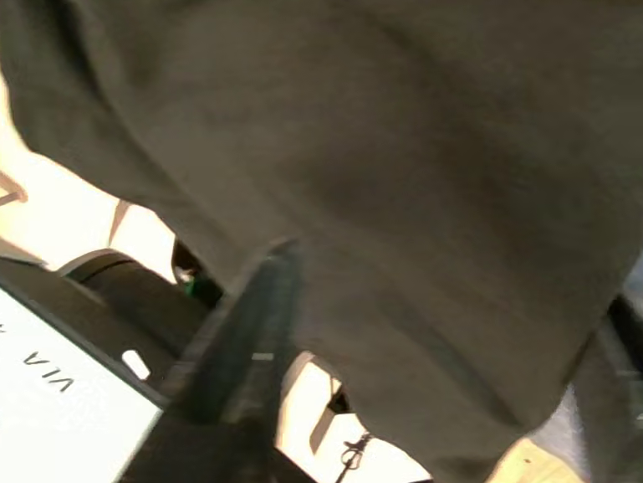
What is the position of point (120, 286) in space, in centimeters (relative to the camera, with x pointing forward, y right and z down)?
(42.9, -15.2, 3.5)

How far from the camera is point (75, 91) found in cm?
15.7

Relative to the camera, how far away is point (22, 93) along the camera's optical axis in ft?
0.54

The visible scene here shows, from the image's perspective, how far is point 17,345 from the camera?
0.32 metres

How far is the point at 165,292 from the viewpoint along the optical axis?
1.458ft

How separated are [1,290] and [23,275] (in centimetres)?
1.8

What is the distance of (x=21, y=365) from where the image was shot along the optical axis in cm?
30.5

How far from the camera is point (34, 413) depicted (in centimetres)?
28.7

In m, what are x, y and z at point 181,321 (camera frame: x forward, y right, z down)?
(0.419, -0.104, 0.061)

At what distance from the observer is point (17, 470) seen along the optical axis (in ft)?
0.87

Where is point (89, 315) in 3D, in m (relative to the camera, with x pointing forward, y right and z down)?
(0.358, -0.146, 0.047)

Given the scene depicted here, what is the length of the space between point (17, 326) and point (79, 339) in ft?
0.11

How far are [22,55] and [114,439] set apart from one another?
205 millimetres

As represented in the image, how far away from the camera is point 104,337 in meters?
0.34

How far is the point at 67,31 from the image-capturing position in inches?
5.98
